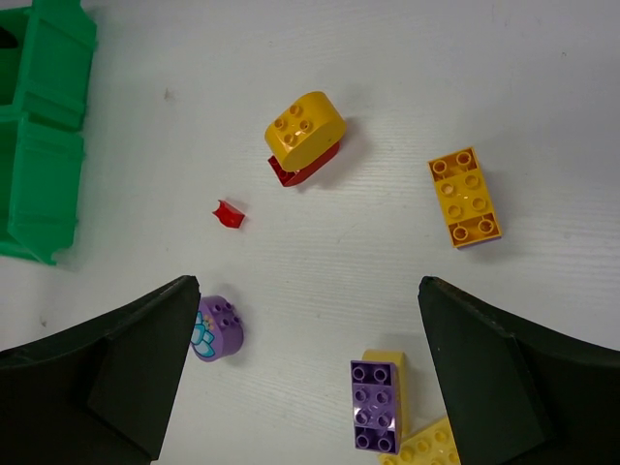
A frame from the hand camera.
In the pointing direction, the distance still to close between the jaws and the rounded yellow brick @ <305, 131> is 16.4cm.
Measured from the fingertips, the orange rectangular brick @ <466, 197> is 15.3cm away.
Measured at the fingertips, my distance to the purple brick @ <375, 405> is 16.6cm.
Seen from the wrist camera, the rounded yellow brick @ <305, 131> is offset from the fingertips by 0.2cm to the left.
